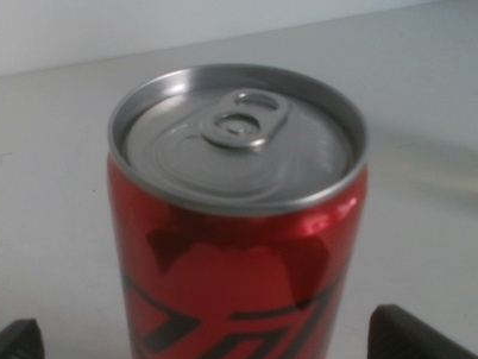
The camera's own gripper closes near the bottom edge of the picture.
- Under 3 inches from my fingertips to the can near (237, 238)?
- Yes.
